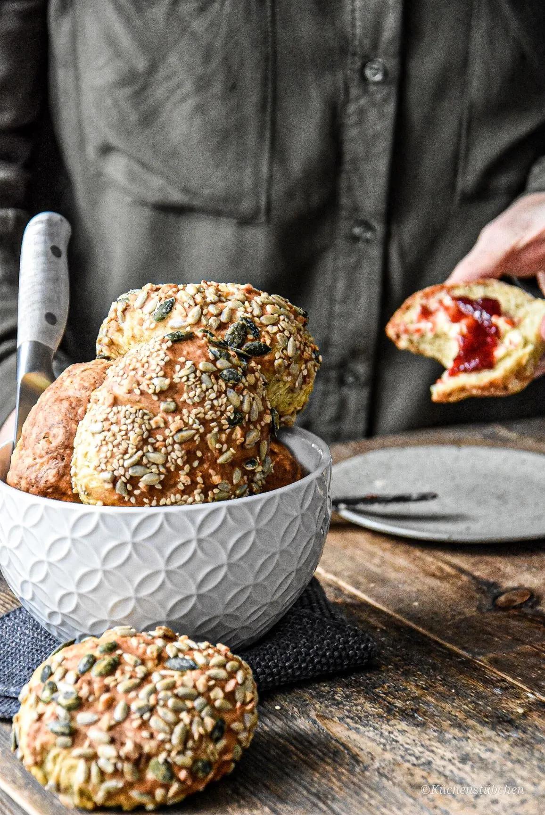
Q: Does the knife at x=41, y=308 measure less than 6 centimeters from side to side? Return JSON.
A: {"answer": true}
